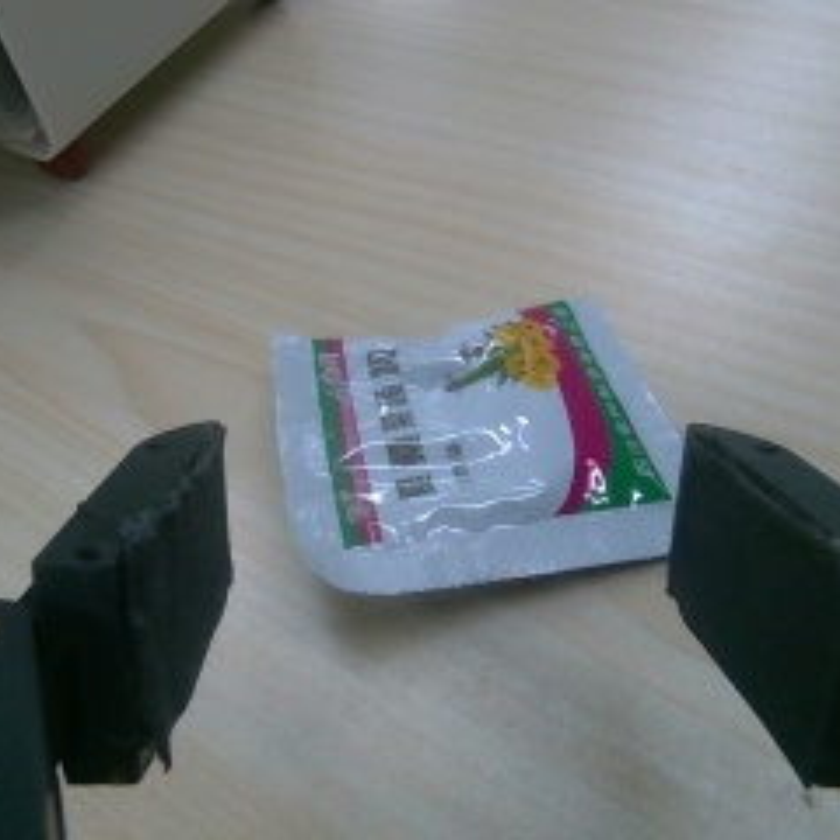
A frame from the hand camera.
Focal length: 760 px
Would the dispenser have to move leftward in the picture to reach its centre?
No.
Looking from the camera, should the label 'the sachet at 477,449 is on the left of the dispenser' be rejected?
Yes.
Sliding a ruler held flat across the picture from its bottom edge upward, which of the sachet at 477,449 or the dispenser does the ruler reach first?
The sachet.
